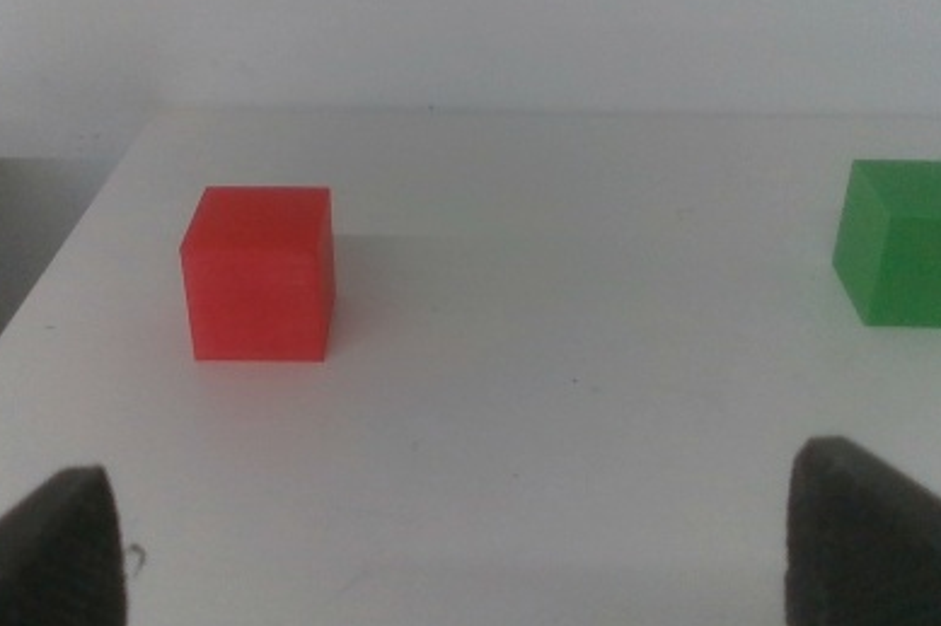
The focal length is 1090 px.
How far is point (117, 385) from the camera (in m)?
0.411
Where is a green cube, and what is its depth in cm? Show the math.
Position in the image: (927, 240)
Edge pixels: (926, 328), (930, 161)
Apparent size = √((930 - 926)² + (328 - 161)²) = 167 px
True size ≈ 6.8 cm
Distance from the camera = focal length · true size / apparent size = 1090 · 6.8 / 167 = 44.4 cm
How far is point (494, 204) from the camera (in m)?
0.540
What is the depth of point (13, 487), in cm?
36.3
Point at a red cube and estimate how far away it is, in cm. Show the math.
Position in the image: (260, 271)
Edge pixels: (257, 187), (257, 361)
Apparent size = 361 - 187 = 174 px
True size ≈ 7.0 cm
Distance from the camera = focal length · true size / apparent size = 1090 · 7.0 / 174 = 43.9 cm
